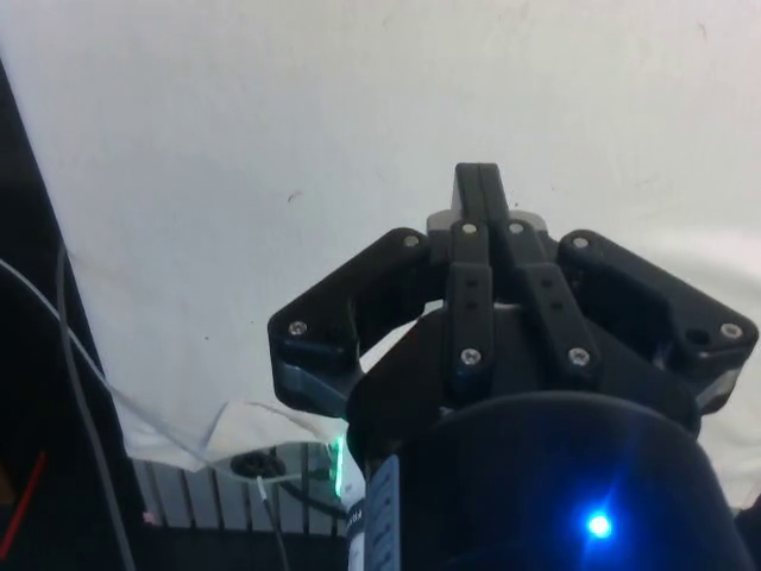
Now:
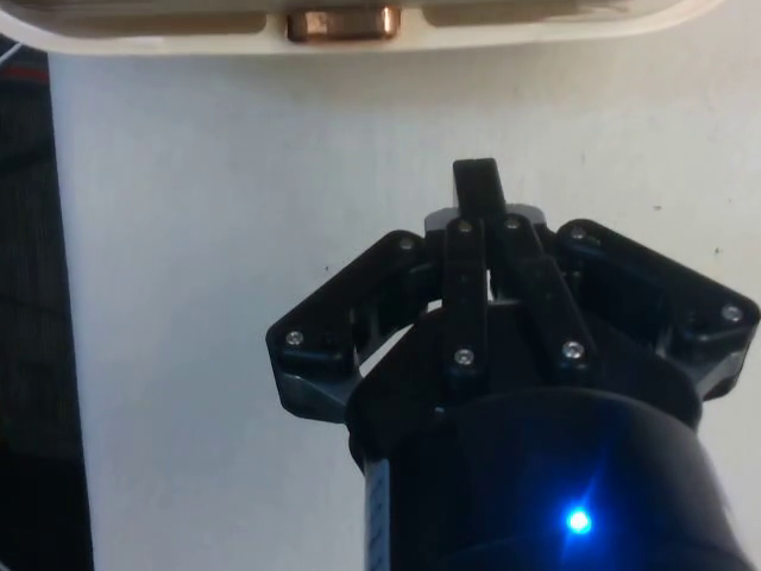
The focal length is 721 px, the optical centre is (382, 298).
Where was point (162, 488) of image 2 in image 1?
[102, 164]
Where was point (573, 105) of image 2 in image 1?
out of view
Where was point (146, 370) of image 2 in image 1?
[60, 52]
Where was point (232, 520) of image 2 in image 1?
[170, 188]
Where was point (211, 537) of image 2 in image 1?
[155, 204]
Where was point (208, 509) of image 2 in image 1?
[147, 180]
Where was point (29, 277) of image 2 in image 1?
out of view
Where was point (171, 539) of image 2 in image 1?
[122, 209]
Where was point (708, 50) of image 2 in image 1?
out of view
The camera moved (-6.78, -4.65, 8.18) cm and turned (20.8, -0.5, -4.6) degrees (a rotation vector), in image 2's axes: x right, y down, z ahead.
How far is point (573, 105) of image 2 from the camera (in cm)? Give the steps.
Same point in image 1: out of view, so can't triangulate
Estimated depth: about 42.2 cm
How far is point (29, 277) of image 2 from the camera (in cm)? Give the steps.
Same point in image 1: out of view, so can't triangulate
Estimated depth: about 137.5 cm
